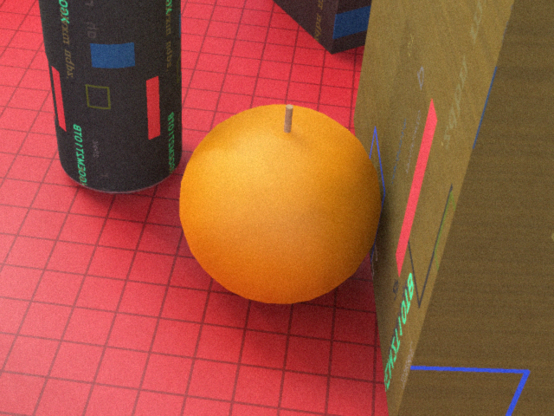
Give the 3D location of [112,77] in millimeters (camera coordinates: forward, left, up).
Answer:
(326, 61, 48)

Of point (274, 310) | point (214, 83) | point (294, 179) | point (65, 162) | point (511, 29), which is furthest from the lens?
point (214, 83)

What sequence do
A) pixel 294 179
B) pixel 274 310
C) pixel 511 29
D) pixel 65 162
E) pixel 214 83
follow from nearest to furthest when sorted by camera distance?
pixel 511 29, pixel 294 179, pixel 274 310, pixel 65 162, pixel 214 83

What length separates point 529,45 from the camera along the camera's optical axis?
7.45 inches

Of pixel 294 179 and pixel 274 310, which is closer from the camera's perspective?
pixel 294 179

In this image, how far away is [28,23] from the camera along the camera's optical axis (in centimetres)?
46.3

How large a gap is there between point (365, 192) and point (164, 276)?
0.089 m

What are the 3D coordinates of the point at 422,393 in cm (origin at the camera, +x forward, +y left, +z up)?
(27.6, -4.6, -5.8)

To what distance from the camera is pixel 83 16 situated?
1.015 feet

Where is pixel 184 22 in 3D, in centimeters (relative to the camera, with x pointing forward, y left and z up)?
(47.4, 5.0, 10.0)

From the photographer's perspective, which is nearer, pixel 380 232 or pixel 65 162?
pixel 380 232

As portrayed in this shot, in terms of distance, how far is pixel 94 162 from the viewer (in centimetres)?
35.5

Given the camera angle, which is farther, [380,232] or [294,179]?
[380,232]

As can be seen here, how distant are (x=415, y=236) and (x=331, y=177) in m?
0.039

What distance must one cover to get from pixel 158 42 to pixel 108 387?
0.127m

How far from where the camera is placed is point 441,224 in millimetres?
236

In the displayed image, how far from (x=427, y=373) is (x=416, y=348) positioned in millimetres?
13

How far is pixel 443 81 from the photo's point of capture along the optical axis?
0.789ft

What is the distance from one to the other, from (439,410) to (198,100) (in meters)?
0.204

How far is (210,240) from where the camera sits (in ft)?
0.980

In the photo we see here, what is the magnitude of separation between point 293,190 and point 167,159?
0.096m

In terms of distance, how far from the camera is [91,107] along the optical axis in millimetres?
336

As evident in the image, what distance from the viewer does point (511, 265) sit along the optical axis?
23.7 cm
